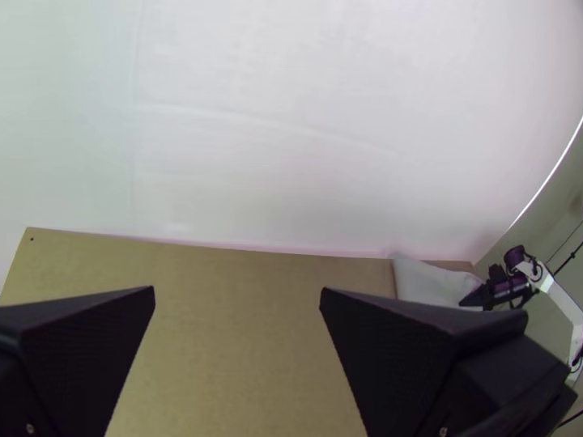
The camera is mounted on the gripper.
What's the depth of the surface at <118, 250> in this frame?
39.7 cm
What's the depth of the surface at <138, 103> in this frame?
27.5 cm
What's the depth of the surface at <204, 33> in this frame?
24.0 cm
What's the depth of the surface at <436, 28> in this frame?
28.7 cm
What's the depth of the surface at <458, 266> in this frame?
77.4 cm
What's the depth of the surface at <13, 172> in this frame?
25.9 cm
